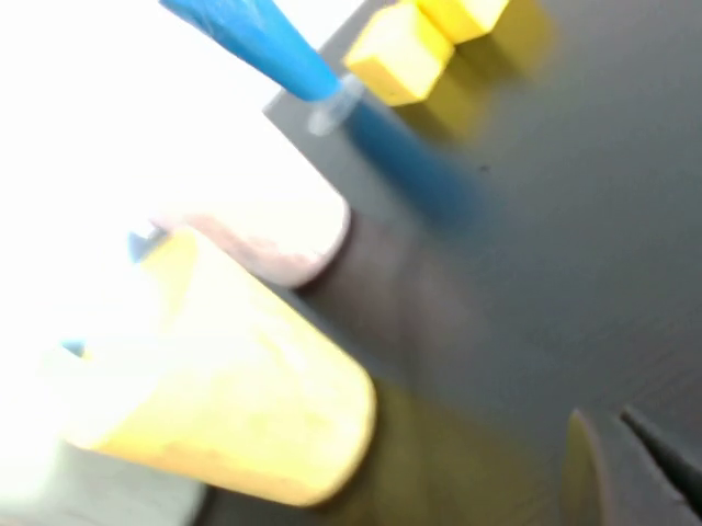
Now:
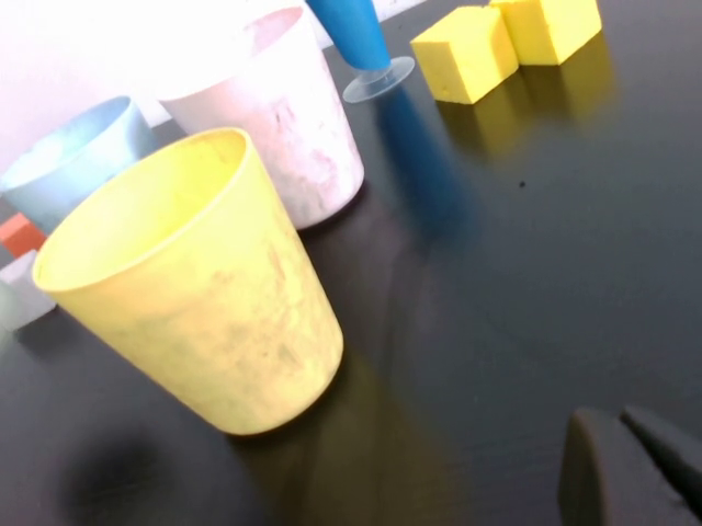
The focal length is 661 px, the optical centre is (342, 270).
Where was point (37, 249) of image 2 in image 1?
hidden
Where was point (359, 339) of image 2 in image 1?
[385, 371]
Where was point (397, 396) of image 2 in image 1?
[430, 422]
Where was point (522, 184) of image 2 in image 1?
[487, 167]
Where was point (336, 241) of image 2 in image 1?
[342, 278]
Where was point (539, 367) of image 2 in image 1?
[546, 353]
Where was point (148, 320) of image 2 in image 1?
[173, 442]
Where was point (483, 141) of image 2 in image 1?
[443, 133]
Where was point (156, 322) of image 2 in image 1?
[180, 441]
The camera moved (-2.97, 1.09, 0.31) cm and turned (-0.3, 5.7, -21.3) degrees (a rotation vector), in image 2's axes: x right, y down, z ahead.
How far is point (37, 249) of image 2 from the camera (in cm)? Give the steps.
Same point in image 1: hidden, so can't triangulate
Depth by eye ≈ 45.1 cm
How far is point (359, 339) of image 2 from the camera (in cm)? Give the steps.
Same point in image 1: (385, 371)
Lens distortion: small
Without the rotation = (385, 371) rotated by (0.3, -5.7, 21.3) degrees = (282, 364)
Parallax in x = 282 - 359 = -77 px
Pixels from centre = 282 - 342 = -60 px
Depth = (focal length * move right - pixels from centre * move ahead) / parallax = (661 * (-2.97) - (-60) * 0.31) / (-77) = (-1963.17 - (-18.6)) / (-77) = -1944.57 / (-77) = 25.3 cm
